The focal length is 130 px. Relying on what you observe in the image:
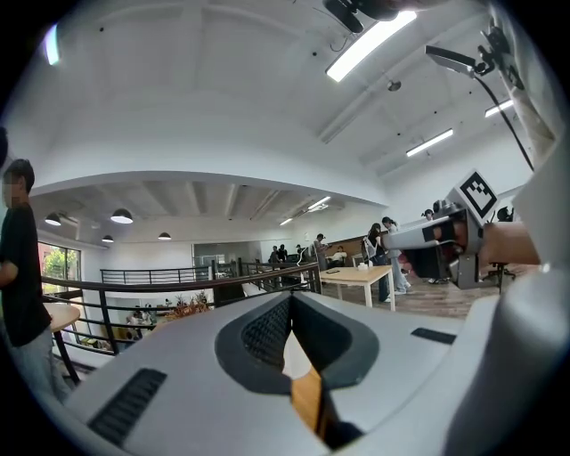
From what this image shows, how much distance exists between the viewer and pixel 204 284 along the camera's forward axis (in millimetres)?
1096

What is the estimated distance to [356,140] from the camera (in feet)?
8.892

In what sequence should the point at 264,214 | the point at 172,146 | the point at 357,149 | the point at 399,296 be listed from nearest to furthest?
1. the point at 172,146
2. the point at 399,296
3. the point at 357,149
4. the point at 264,214

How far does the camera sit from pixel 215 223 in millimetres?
5447

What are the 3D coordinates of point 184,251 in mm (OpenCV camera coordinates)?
(-4220, 1007, 4781)

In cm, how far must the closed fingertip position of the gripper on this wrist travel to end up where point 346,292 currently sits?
384.3

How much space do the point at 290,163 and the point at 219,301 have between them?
6.762ft

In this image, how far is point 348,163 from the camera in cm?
293.7

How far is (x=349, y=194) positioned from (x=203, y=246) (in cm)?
569.1

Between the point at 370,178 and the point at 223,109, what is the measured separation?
12.709 feet

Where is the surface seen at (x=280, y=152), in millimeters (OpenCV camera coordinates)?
(-99, -1173, 1949)

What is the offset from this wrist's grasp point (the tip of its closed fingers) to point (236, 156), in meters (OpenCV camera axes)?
(-0.658, -0.983, 1.468)

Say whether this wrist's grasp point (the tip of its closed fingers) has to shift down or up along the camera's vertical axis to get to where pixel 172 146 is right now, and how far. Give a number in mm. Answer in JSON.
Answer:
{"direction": "up", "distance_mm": 1029}

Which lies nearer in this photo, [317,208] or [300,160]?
[300,160]

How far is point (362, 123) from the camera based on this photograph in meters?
2.230

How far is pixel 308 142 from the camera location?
2.363m

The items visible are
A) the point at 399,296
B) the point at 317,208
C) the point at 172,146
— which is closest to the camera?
the point at 172,146

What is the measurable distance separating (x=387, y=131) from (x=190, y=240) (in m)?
7.379

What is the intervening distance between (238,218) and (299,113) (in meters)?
4.823

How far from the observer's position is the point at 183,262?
183.85 inches

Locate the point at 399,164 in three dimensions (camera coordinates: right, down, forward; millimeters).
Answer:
(3538, -1982, 3253)

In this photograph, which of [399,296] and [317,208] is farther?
[317,208]

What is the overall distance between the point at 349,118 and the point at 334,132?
43.2 centimetres

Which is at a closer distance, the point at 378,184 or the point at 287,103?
the point at 287,103

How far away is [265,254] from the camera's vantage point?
5571mm

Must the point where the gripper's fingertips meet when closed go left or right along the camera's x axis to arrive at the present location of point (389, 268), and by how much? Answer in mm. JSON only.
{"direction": "right", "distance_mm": 1487}

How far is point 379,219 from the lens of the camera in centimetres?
411.8
